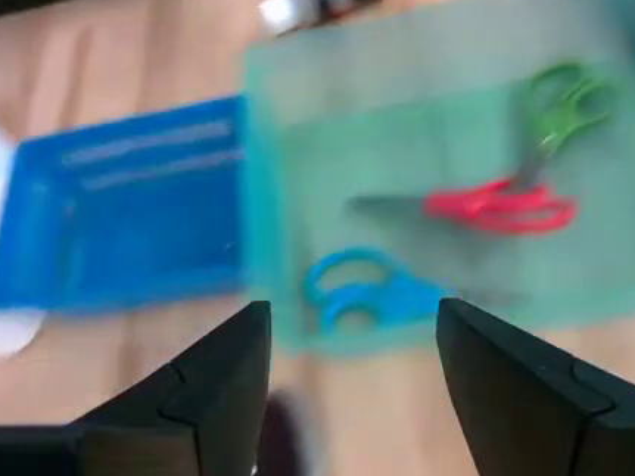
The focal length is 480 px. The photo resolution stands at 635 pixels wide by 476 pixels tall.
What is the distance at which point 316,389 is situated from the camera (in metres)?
0.257

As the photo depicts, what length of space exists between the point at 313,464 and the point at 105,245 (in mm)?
197

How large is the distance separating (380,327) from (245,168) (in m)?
0.110

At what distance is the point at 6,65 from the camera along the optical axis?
429 mm

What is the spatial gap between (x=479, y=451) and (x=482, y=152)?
9.40 inches

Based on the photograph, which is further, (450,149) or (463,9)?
(463,9)

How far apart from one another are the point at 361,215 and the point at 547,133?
12.0 centimetres

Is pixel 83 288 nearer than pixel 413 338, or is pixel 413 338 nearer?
pixel 413 338

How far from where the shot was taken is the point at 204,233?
1.023ft

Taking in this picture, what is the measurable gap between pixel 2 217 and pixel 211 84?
0.574 ft

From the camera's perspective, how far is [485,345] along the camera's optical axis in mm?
88

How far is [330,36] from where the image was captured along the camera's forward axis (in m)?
0.362

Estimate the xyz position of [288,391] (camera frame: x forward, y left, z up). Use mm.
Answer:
(260, 16, -83)

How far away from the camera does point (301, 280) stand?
28.6 cm

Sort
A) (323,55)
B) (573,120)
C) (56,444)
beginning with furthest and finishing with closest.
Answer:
(323,55), (573,120), (56,444)

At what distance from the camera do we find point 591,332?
244 millimetres

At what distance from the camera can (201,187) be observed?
12.91 inches

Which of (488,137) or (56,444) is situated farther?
(488,137)

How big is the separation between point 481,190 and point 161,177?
0.208 meters

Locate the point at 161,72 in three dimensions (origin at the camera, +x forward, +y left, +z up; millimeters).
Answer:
(388, 126, 133)

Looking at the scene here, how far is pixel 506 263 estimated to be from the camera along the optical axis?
10.52 inches

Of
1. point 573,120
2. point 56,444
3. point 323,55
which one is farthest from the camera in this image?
point 323,55

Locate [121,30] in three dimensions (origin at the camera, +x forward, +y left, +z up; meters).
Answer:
(0.422, 0.172, 0.182)
